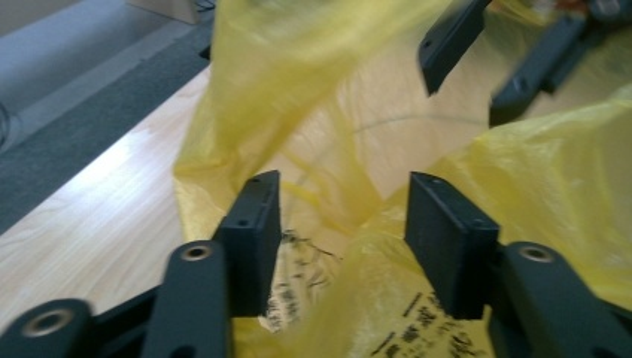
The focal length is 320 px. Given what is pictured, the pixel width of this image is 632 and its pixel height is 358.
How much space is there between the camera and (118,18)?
185.0 centimetres

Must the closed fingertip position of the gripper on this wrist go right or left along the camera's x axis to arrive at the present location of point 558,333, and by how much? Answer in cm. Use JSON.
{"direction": "right", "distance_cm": 2.5}

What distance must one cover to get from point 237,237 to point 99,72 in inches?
73.96

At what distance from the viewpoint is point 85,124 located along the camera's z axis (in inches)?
52.45

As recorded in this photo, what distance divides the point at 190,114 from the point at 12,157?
127.3 centimetres

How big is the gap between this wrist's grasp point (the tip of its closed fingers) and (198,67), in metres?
1.668

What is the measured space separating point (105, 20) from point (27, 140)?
3.112ft

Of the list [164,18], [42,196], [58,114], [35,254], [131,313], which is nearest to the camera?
[131,313]

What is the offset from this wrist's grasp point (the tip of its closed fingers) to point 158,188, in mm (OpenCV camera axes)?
(-180, 3, 235)

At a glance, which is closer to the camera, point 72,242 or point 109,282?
point 109,282

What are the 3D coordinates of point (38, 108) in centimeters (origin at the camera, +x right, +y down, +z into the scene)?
(-120.4, -30.8, 139.1)

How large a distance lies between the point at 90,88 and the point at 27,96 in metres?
0.257

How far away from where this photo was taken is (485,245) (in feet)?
0.228

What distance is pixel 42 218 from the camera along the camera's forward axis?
0.327 meters

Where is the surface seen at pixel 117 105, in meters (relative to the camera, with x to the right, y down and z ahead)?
(-0.870, -0.324, 1.406)

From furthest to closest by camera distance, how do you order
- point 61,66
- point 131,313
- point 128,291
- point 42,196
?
point 61,66 > point 42,196 > point 128,291 > point 131,313

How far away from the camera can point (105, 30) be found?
1775 millimetres

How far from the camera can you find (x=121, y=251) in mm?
306

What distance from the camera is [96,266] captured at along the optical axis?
296 mm

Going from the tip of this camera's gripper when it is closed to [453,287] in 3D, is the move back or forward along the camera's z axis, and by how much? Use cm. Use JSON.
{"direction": "back", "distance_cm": 4.0}

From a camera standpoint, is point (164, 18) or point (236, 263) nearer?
point (236, 263)

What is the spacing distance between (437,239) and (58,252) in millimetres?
358

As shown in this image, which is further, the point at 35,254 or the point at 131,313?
the point at 35,254

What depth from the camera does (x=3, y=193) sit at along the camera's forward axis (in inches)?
44.13

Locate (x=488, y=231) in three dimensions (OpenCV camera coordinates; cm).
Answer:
(3.7, 1.1, 6.8)

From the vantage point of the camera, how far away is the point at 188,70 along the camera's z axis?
155.9cm

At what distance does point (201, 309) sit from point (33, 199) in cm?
142.5
